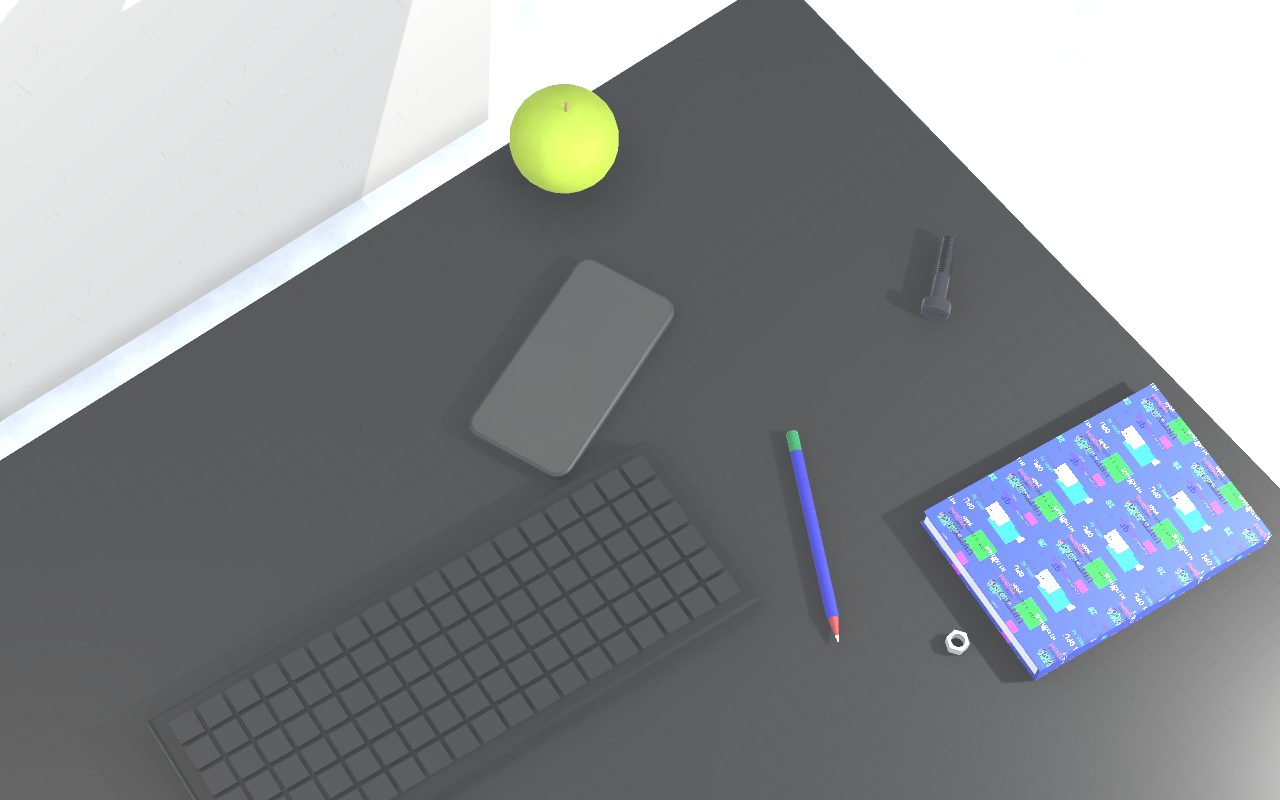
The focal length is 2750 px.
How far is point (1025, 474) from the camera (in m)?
1.749
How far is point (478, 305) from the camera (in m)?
1.800
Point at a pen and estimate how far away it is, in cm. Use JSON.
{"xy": [813, 531], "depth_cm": 173.0}
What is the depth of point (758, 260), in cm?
183.0
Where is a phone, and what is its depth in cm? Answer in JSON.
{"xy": [571, 369], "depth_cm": 177.2}
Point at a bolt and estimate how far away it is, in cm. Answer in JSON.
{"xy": [938, 299], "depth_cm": 180.2}
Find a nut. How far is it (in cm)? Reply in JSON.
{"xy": [959, 636], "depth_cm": 170.7}
